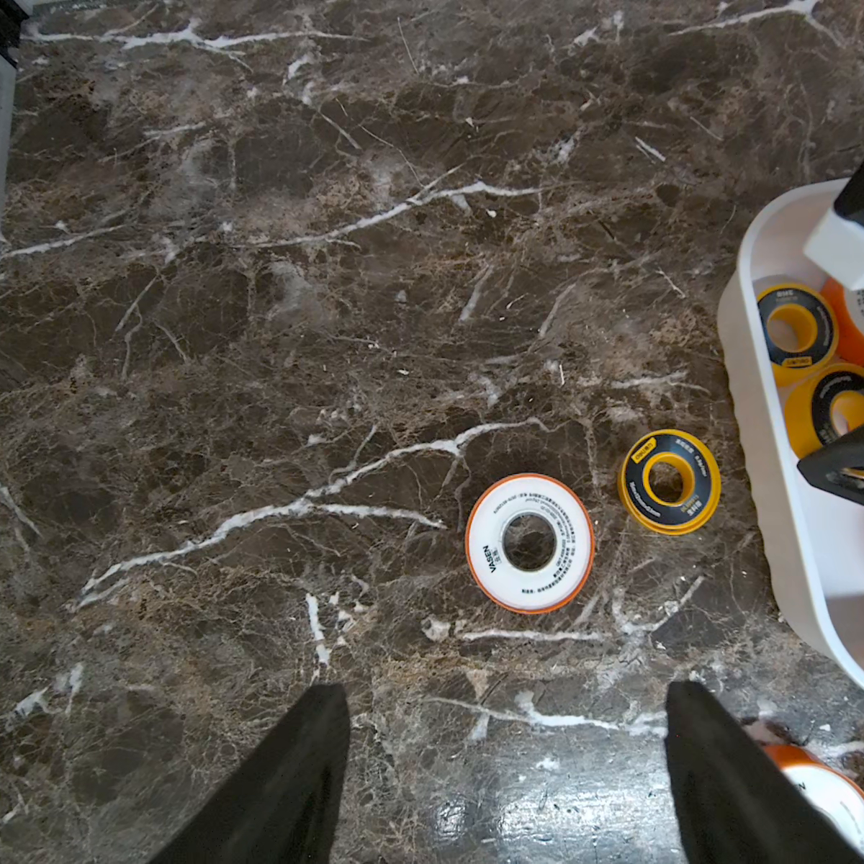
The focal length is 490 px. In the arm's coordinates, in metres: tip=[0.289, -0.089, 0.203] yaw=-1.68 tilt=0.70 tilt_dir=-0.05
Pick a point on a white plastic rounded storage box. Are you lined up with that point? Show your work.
White plastic rounded storage box: at (847, 616)
Going straight down, the gripper lands at: (518, 608)
Gap right in the image ≈ 0.185 m
Gap up in the image ≈ -0.006 m
Image right, in the arm's axes = (cos(yaw), sin(yaw)) = (cos(-1.68), sin(-1.68)) = (-0.109, -0.994)
Image up, in the arm's axes = (-sin(yaw), cos(yaw)) = (0.994, -0.109)
Move = gap right · image right + gap up · image up = 0.185 · (-0.109, -0.994) + (-0.006) · (0.994, -0.109) = (-0.026, -0.183) m
Goal = tip + move = (0.289, -0.089) + (-0.026, -0.183) = (0.263, -0.272) m
Length of the move = √((-0.026)² + (-0.183)²) = 0.185 m
Lined up (within 0.02 m)? 0.185 ≥ 0.02, so no
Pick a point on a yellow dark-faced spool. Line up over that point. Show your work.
Yellow dark-faced spool: at (674, 448)
Going straight down, the gripper lands at: (518, 608)
Gap right in the image ≈ 0.092 m
Gap up in the image ≈ 0.082 m
Image right, in the arm's axes = (cos(yaw), sin(yaw)) = (cos(-1.68), sin(-1.68)) = (-0.109, -0.994)
Image up, in the arm's axes = (-sin(yaw), cos(yaw)) = (0.994, -0.109)
Move = gap right · image right + gap up · image up = 0.092 · (-0.109, -0.994) + 0.082 · (0.994, -0.109) = (0.071, -0.100) m
Goal = tip + move = (0.289, -0.089) + (0.071, -0.100) = (0.360, -0.189) m
Length of the move = √(0.071² + (-0.100)²) = 0.123 m
Lined up already (within 0.02 m)? 0.123 ≥ 0.02, so no
